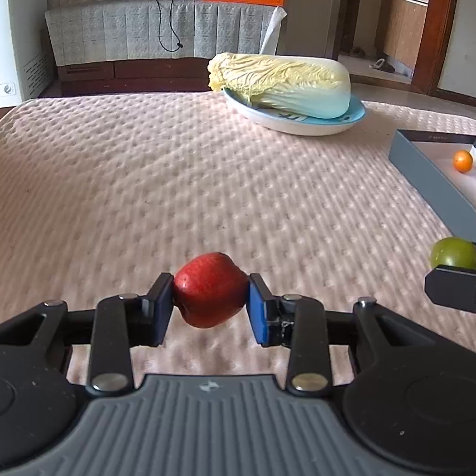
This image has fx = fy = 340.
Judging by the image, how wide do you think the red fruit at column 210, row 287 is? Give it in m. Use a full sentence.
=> Measured across, the red fruit at column 210, row 287 comes to 0.031 m.
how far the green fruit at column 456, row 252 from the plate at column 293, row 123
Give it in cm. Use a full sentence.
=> The green fruit at column 456, row 252 and the plate at column 293, row 123 sit about 28.1 cm from each other.
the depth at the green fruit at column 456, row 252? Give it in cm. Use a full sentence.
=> The camera sees the green fruit at column 456, row 252 at a depth of 12.7 cm.
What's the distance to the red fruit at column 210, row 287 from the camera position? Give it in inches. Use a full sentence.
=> From where the picture was taken, the red fruit at column 210, row 287 is about 5.4 in away.
